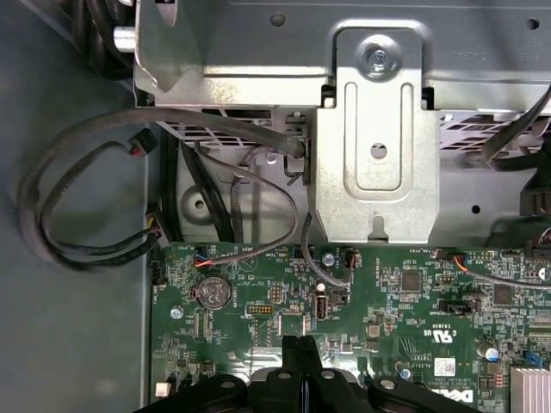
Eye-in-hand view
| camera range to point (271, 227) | 9.0 inches |
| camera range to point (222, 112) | 5.7 inches |
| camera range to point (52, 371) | 4.9 inches |
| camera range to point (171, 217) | 9.0 inches |
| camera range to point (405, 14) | 5.2 inches |
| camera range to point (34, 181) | 4.1 inches |
